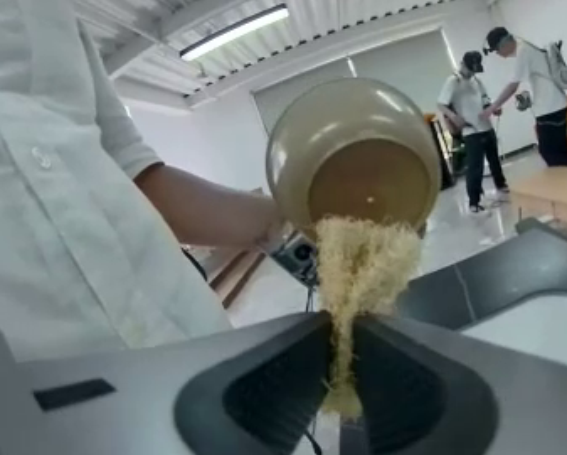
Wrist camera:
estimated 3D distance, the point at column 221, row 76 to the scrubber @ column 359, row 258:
15.3 feet
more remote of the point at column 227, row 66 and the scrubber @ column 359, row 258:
The point at column 227, row 66
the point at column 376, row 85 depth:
0.4 feet
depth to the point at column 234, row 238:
1.1 feet
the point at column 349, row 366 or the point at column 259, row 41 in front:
The point at column 349, row 366
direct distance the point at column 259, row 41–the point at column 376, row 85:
12.8 feet
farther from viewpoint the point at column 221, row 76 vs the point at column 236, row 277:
The point at column 221, row 76
